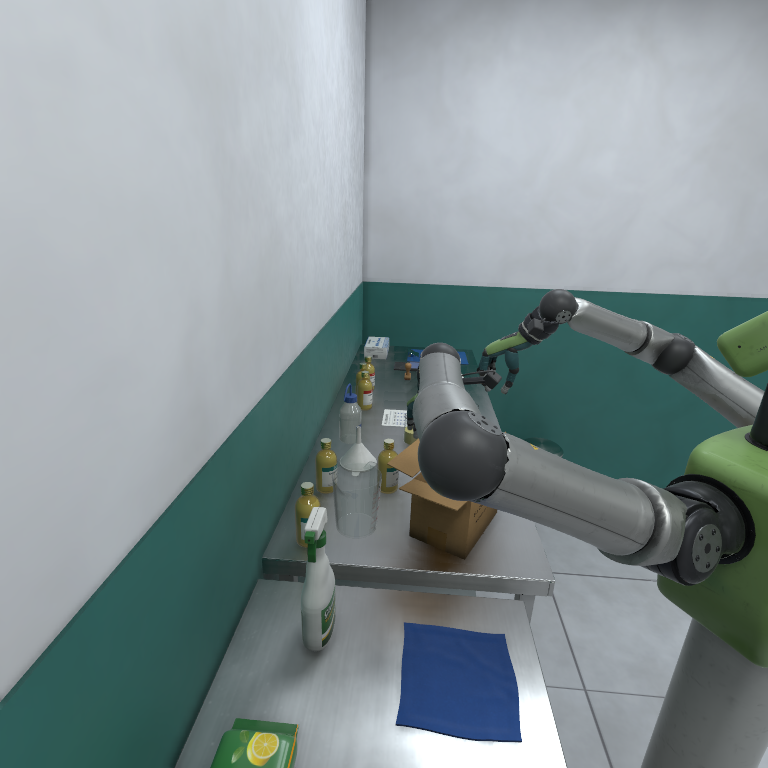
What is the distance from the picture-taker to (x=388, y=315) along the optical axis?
9.021ft

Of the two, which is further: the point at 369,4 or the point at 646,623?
the point at 369,4

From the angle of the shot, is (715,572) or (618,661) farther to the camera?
(618,661)

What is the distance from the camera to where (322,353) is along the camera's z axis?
161.9 cm

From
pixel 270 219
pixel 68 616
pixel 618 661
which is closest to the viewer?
pixel 68 616

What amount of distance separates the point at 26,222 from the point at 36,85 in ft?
0.377

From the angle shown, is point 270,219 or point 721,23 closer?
point 270,219

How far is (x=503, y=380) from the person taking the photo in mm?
2835

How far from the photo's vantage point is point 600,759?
1.499 metres

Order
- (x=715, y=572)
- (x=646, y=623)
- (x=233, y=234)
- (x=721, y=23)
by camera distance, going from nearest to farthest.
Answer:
(x=715, y=572) < (x=233, y=234) < (x=646, y=623) < (x=721, y=23)

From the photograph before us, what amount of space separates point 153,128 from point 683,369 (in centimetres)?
108.7

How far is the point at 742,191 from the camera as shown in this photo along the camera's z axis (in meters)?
2.389

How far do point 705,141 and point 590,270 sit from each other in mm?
788

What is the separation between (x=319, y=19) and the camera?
4.388ft

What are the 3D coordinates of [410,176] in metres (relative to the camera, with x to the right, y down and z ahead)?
(0.142, -1.111, 2.485)

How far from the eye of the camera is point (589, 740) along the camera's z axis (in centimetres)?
155.3

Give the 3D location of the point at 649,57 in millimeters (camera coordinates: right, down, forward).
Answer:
(1272, -1564, 2223)

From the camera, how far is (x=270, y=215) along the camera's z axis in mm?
1000

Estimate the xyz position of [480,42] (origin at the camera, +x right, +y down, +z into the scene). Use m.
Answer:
(0.469, -1.659, 2.254)

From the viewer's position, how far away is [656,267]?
2.548 metres

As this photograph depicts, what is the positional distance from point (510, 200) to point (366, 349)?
43.82 inches

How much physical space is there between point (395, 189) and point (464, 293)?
2.248 feet

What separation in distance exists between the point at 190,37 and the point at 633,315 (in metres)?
2.625
